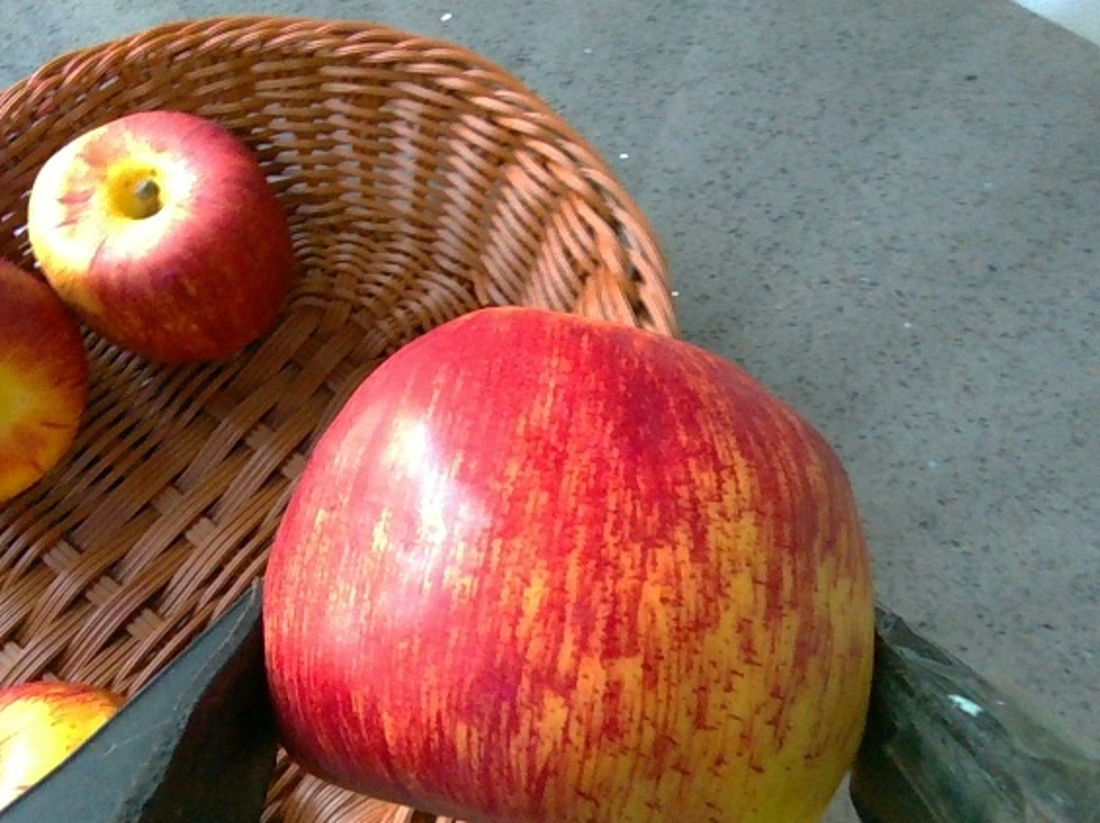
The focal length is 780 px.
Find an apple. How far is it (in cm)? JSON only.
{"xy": [563, 588], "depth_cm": 6.7}
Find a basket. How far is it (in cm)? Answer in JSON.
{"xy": [439, 143], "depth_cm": 25.0}
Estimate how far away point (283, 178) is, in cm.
26.8
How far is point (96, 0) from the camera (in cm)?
34.7
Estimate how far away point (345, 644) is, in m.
0.072
